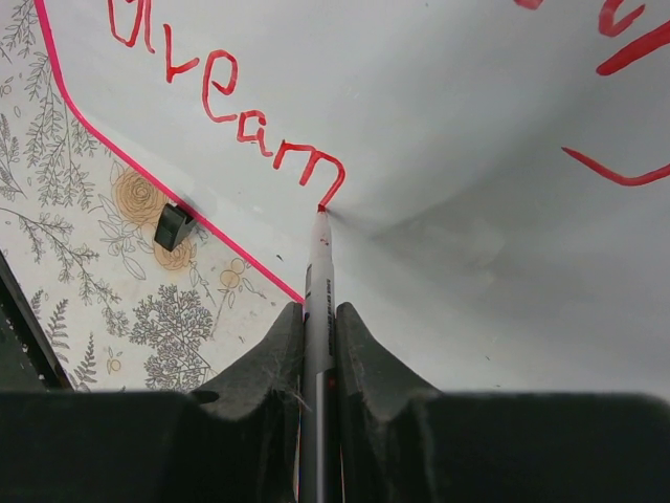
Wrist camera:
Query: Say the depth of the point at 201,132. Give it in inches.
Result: 8.0 inches
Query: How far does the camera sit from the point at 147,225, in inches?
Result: 11.4 inches
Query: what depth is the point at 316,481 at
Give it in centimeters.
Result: 8.2 centimeters
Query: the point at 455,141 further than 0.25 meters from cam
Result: No
